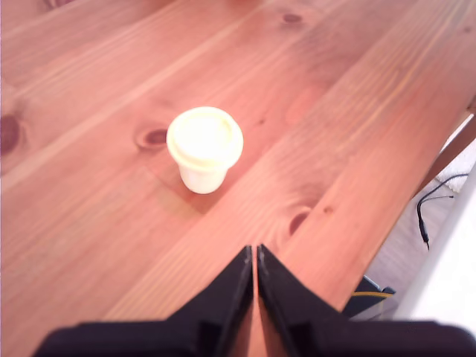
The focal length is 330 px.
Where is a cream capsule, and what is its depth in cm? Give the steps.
Position in the image: (204, 147)
Endpoints: (176, 162), (241, 131)
Size in the image = sqrt((241 - 176)^2 + (162 - 131)^2) = 72 px
Real size: about 3.6 cm
Depth = focal length * real size / size in the image = 330 * 3.6 / 72 = 16.5 cm
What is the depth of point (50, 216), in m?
0.174
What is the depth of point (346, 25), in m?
0.285
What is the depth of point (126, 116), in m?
0.210
